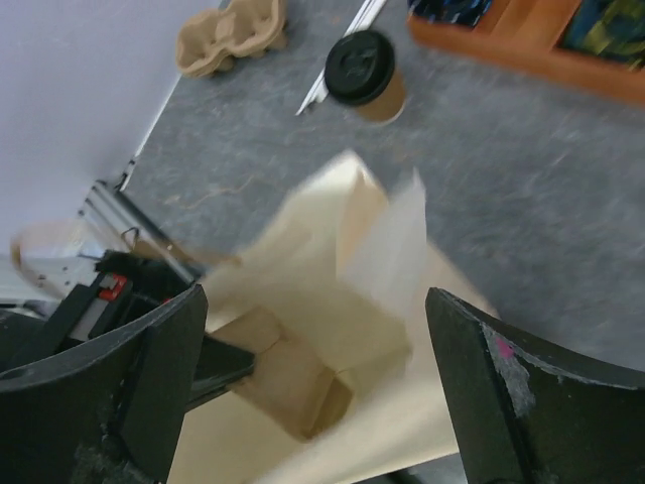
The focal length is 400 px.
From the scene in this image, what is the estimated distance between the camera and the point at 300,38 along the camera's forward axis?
617 mm

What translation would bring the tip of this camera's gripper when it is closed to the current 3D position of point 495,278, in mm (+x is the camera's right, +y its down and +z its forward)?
(194, 19, 283)

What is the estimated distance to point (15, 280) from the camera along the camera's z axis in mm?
446

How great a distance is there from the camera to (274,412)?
0.232 metres

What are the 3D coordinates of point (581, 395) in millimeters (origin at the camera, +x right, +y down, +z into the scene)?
(42, 24, 62)

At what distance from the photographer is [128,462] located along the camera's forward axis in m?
0.090

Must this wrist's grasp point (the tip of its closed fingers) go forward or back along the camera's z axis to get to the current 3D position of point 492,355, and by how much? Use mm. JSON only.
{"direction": "back", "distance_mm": 54}

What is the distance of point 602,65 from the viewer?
37.2cm

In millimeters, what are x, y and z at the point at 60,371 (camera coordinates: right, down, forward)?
(-50, 25, 75)

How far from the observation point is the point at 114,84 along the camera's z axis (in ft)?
2.410

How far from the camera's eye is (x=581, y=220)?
40.3 cm

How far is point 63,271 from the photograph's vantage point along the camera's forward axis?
0.491 meters

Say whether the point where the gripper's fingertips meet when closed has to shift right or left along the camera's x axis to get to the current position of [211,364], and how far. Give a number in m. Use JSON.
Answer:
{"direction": "left", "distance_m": 0.059}

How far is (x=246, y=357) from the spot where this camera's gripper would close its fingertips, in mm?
109

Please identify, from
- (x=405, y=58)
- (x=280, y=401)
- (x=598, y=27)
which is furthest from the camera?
(x=405, y=58)

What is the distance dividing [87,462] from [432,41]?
0.544m

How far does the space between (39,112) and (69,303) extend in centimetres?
66.5

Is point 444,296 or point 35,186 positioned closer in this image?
point 444,296

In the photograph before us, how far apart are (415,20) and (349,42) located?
95mm

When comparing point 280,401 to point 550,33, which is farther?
point 550,33

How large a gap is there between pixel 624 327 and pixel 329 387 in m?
0.307

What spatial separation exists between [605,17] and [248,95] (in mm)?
479

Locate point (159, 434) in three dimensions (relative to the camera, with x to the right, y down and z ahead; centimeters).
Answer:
(-4.4, 5.2, 10.7)

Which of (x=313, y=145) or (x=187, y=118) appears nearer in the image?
(x=313, y=145)

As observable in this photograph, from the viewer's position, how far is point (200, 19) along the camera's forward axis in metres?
0.653

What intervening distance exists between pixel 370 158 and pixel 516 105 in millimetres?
183

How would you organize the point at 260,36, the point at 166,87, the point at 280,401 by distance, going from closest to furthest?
the point at 280,401 → the point at 260,36 → the point at 166,87
